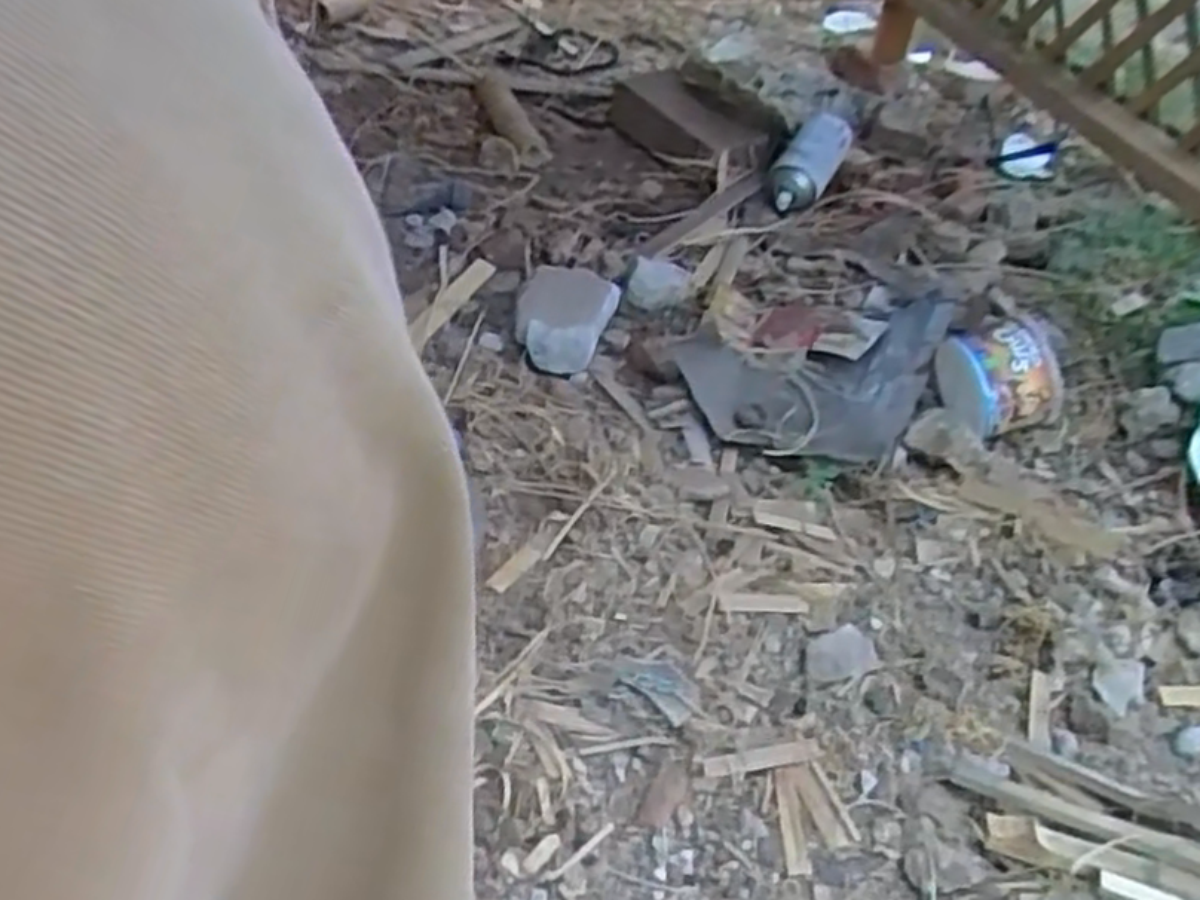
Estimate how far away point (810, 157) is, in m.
1.25
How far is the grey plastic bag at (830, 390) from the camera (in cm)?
94.6
